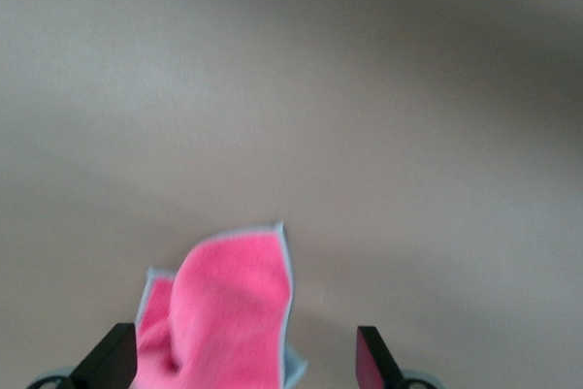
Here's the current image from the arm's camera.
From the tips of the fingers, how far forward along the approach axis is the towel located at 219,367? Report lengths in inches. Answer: 5.4
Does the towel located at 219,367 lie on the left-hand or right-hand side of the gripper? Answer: left
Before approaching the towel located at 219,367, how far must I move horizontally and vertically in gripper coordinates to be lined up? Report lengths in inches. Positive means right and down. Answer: (-1.3, 3.9)
